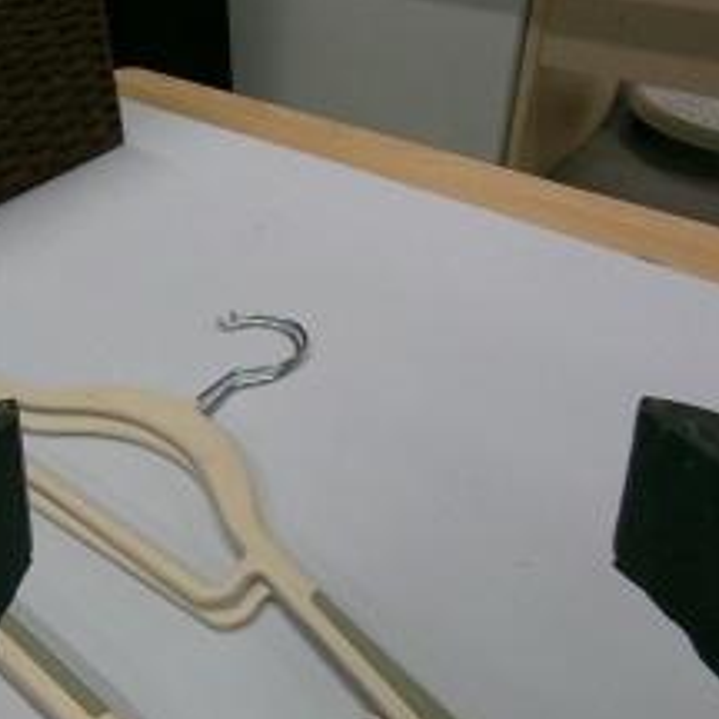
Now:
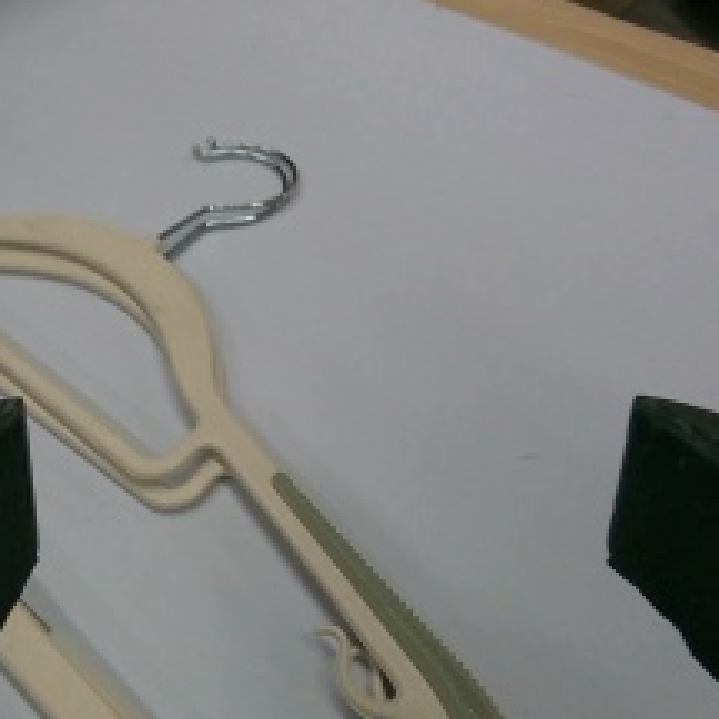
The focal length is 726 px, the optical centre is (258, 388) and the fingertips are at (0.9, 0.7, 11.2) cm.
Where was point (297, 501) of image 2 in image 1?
[333, 613]
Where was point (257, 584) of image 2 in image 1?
[306, 686]
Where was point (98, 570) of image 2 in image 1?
[172, 683]
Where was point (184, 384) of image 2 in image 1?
[230, 521]
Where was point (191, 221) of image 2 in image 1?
[222, 383]
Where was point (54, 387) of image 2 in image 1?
[122, 531]
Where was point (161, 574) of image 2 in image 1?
[225, 683]
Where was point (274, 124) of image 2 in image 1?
[284, 298]
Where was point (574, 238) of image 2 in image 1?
[543, 378]
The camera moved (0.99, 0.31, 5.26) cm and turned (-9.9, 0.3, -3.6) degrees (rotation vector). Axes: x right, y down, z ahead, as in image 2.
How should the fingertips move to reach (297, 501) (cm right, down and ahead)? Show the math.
Same point in image 1: (333, 613)
Lens distortion: small
With the camera's turn undone = (333, 613) rotated by (9.9, -0.3, 3.6) degrees = (317, 485)
Parallax in x = 317 - 297 = 20 px
Pixels from centre = 317 - 258 = 59 px
Depth = (focal length * move right - pixels from centre * move ahead) / parallax = (726 * 0.99 - 59 * 5.26) / 20 = (718.74 - 310.34) / 20 = 408.4 / 20 = 20.4 cm
Right of the camera = (x - centre x) * depth / focal length = (297 - 258) * 20.4 / 726 = 1.1 cm
Down from the camera = (y - centre y) * depth / focal length = (501 - 388) * 20.4 / 726 = 3.2 cm
From the fingertips = (right, down, depth) - fingertips = (1.1, 3.2, 20.4) - (0.9, 0.7, 11.2) = (0.2, 2.5, 9.2) cm
Between the fingers? no
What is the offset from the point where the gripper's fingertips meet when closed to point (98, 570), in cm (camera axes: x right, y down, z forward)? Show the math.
Same point in image 1: (172, 683)
Lens distortion: small
With the camera's turn undone = (172, 683) rotated by (9.9, -0.3, 3.6) degrees = (159, 540)
Parallax in x = 159 - 98 = 61 px
Pixels from centre = 159 - 258 = -99 px
Depth = (focal length * move right - pixels from centre * move ahead) / parallax = (726 * 0.99 - (-99) * 5.26) / 61 = (718.74 - (-520.74)) / 61 = 1239.48 / 61 = 20.3 cm
Right of the camera = (x - centre x) * depth / focal length = (98 - 258) * 20.3 / 726 = -4.5 cm
Down from the camera = (y - centre y) * depth / focal length = (570 - 388) * 20.3 / 726 = 5.1 cm
From the fingertips = (right, down, depth) - fingertips = (-4.5, 5.1, 20.3) - (0.9, 0.7, 11.2) = (-5.4, 4.4, 9.1) cm
Between the fingers? no
